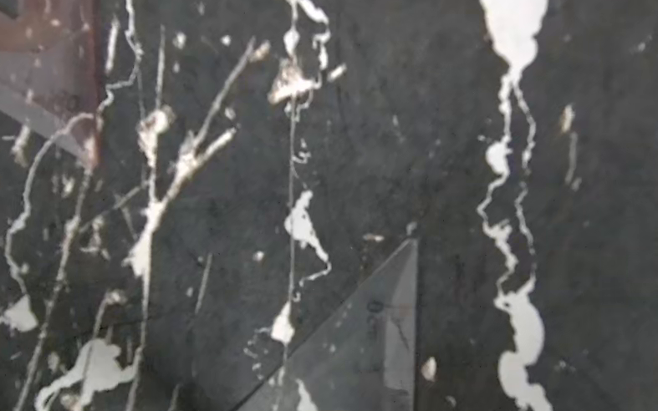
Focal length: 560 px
point x=262, y=136 z-depth (mm): 94
distance from camera to point x=413, y=231 (mm): 89
depth to point x=69, y=251 (mm): 100
camera-to-point x=415, y=371 distance (mm): 87
